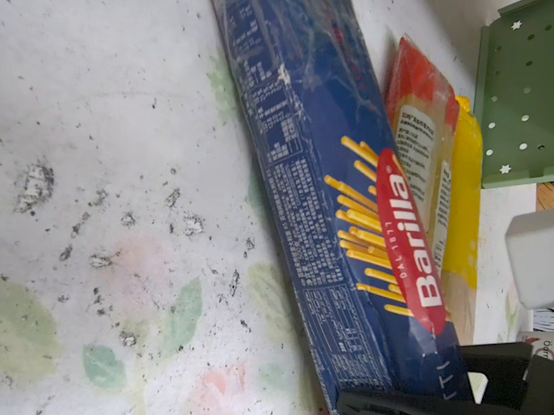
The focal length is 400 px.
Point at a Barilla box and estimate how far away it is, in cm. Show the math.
Position in the image: (356, 250)
Opposite edges: (286, 262), (421, 223)
Size in pixels = √((421 − 286)² + (262 − 223)²) = 141 px
Physical size ≈ 7.2 cm
Depth = focal length × physical size ÷ size in pixels = 400 × 7.2 ÷ 141 = 20.4 cm
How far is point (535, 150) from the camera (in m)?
0.40
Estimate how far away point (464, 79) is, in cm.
42.6
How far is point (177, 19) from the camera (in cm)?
18.4
